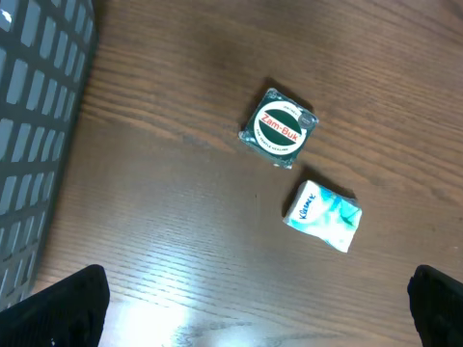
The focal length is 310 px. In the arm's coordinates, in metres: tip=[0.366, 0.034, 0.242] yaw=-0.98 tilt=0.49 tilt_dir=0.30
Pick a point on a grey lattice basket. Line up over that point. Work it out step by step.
Grey lattice basket: at (18, 41)
Where the gripper would land: (219, 208)
Offset right in the picture: about -0.120 m
Offset up in the picture: about 0.110 m
Picture right, in the arm's axes = (cos(yaw), sin(yaw)) = (cos(-0.98), sin(-0.98)) = (0.557, -0.830)
Picture up, in the arm's axes = (-sin(yaw), cos(yaw)) = (0.830, 0.557)
Move = offset right * picture right + offset up * picture up = -0.120 * (0.557, -0.830) + 0.110 * (0.830, 0.557) = (0.024, 0.161) m
New position = tip + move = (0.366, 0.034) + (0.024, 0.161) = (0.390, 0.195) m
Distance to move = sqrt(0.024^2 + 0.161^2) = 0.163 m
Lined up before the move (within 0.02 m)? 0.163 >= 0.02, so no
